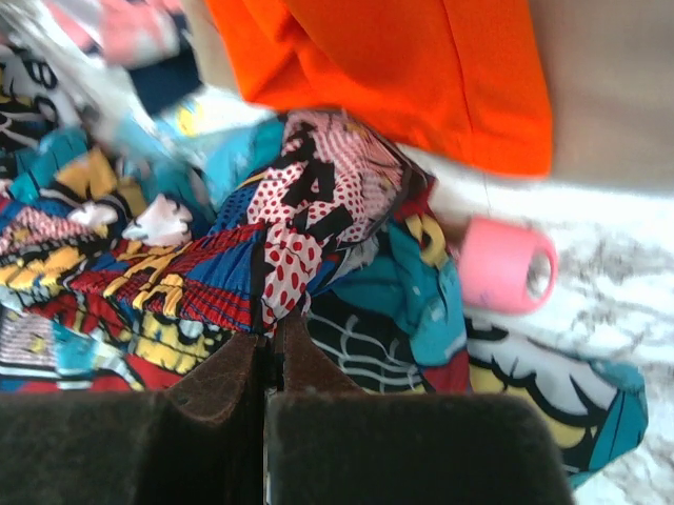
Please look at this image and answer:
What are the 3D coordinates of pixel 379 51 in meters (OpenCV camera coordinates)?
(0.016, -0.080, 0.183)

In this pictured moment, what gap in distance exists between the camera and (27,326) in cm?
29.1

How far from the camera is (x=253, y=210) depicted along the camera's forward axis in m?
0.15

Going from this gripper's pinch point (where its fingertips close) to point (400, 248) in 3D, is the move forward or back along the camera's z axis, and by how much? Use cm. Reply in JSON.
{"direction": "forward", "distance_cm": 5.8}

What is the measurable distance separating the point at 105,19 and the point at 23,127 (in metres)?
0.09

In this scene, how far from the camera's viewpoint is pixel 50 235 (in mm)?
194

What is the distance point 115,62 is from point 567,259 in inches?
10.82

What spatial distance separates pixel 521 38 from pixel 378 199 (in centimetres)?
6.9

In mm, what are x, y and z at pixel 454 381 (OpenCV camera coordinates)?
(54, 60, 216)

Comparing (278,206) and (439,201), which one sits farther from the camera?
(439,201)

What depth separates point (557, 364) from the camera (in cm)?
21.2

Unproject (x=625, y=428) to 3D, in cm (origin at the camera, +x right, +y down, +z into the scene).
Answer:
(11.6, 7.2, 19.5)

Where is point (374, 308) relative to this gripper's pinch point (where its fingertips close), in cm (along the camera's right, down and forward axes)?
(3.6, 0.6, 6.6)

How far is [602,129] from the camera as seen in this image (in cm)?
22.3

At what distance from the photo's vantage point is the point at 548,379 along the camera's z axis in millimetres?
210

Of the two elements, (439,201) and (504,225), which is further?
(439,201)

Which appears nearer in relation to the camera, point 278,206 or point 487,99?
point 278,206

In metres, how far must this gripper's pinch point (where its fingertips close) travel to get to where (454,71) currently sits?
0.10

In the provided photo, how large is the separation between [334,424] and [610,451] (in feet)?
0.68

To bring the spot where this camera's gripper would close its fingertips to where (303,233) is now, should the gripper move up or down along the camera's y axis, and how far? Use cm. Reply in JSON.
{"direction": "up", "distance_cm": 2.6}

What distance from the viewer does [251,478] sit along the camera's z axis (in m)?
0.07

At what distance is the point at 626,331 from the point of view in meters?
0.23

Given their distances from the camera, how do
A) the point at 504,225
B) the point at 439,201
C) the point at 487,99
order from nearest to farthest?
the point at 487,99 → the point at 504,225 → the point at 439,201

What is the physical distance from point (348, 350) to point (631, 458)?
142 millimetres

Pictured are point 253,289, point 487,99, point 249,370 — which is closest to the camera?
point 249,370

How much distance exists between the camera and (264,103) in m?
0.26

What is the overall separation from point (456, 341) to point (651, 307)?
9.2 centimetres
